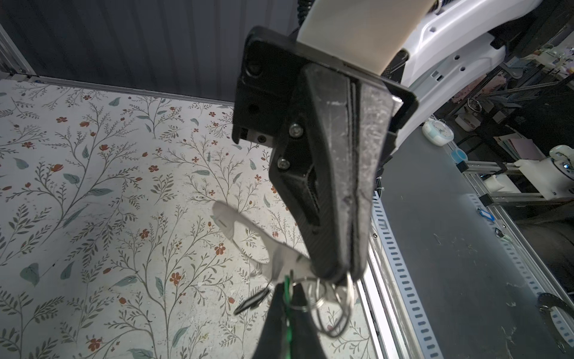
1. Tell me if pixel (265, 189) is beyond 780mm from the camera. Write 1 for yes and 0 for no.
0
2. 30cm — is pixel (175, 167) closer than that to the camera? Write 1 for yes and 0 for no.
0
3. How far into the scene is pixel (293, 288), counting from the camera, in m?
0.087m
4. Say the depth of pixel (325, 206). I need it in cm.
7.4cm
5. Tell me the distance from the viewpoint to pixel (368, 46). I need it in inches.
3.9in
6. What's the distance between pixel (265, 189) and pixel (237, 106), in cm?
33.8cm
